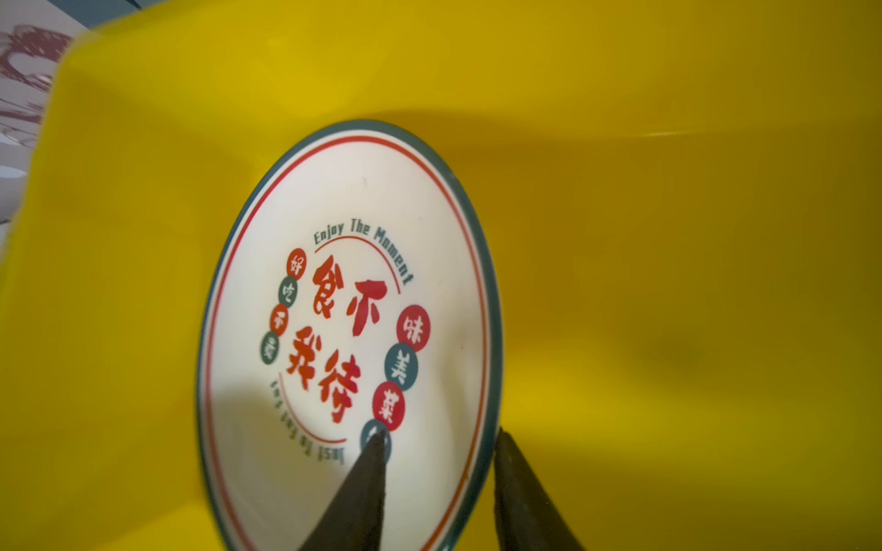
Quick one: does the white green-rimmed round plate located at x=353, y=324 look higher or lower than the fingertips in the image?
In the image, the white green-rimmed round plate located at x=353, y=324 appears higher than the fingertips.
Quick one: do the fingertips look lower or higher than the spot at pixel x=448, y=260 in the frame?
The fingertips are lower in the frame.
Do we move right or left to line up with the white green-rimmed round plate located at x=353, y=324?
It's left for the white green-rimmed round plate located at x=353, y=324.
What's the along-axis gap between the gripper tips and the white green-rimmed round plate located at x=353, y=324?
Estimated 5.5 cm.
